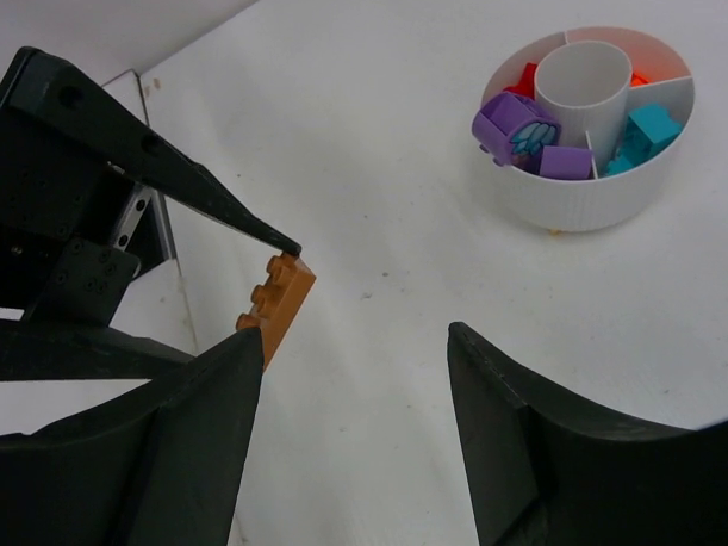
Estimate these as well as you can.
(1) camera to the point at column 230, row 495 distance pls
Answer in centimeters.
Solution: 11.4 cm.
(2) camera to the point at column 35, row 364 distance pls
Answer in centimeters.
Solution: 17.8 cm.
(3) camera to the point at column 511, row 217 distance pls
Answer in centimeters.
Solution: 42.5 cm.
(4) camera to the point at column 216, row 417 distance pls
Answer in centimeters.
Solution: 10.4 cm.
